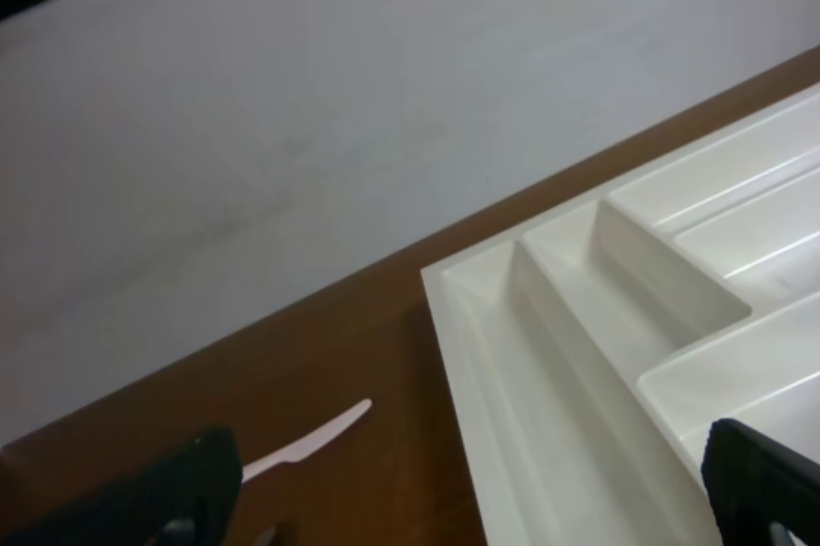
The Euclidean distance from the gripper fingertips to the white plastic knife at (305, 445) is 338 millimeters.
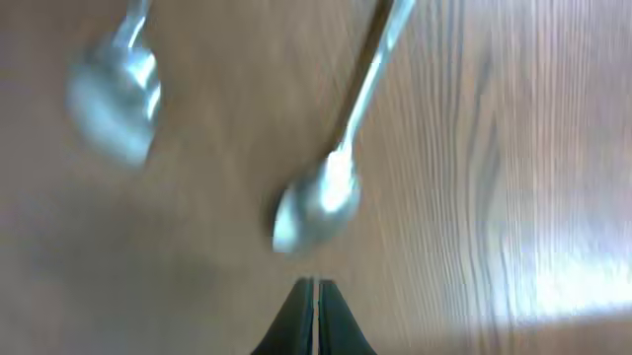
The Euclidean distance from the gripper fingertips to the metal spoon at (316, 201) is 80 millimeters.
